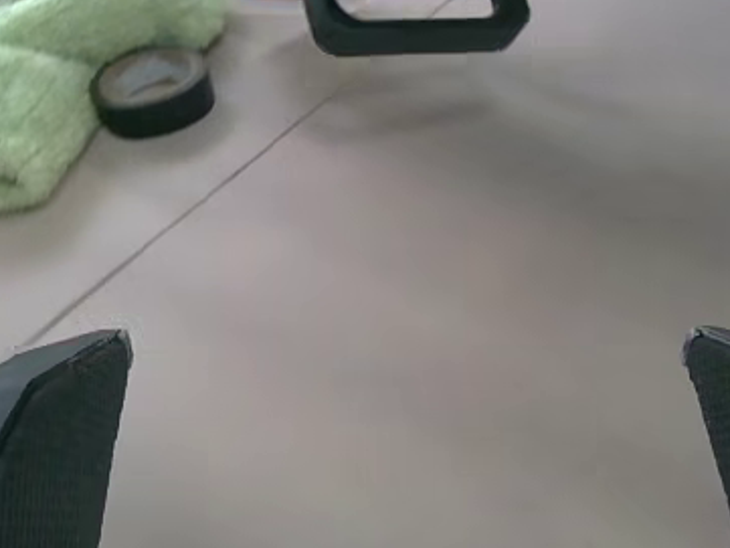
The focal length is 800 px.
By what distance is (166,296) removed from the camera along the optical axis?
26.3 cm

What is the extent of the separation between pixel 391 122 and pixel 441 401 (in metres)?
0.15

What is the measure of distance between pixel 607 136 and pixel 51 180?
0.21 m

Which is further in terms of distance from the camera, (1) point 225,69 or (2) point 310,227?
(1) point 225,69

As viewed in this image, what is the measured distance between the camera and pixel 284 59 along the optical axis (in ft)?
1.24

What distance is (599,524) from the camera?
0.19m

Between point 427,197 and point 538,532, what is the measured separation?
5.38 inches

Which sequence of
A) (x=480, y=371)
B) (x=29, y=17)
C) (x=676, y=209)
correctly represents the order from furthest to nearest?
(x=29, y=17) → (x=676, y=209) → (x=480, y=371)

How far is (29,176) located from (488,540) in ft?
0.69

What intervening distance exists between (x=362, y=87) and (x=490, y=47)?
63 mm

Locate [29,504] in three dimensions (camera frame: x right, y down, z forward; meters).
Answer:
(-0.029, 0.020, 0.067)

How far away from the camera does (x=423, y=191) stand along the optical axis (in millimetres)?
291

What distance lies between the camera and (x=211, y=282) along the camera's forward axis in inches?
10.49

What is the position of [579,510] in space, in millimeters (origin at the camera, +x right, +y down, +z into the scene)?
(51, 57, 189)

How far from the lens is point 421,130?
1.052ft

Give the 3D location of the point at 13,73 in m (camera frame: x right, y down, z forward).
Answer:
(-0.136, -0.077, 0.306)

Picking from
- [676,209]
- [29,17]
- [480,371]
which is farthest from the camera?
[29,17]

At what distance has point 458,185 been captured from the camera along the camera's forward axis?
0.29m

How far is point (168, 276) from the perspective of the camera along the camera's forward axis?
10.69 inches

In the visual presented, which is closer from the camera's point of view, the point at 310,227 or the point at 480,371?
the point at 480,371

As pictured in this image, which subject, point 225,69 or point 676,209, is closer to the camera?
point 676,209

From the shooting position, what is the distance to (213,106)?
353 mm
